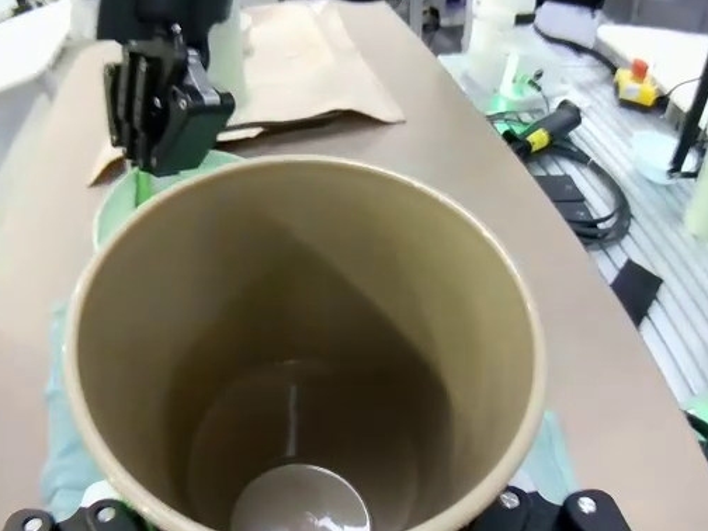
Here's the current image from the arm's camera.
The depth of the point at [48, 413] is 33.6 cm.
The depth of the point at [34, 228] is 48.3 cm.
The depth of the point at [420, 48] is 73.3 cm.
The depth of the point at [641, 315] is 55.1 cm.
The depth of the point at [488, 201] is 49.0 cm.
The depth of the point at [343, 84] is 62.7 cm.
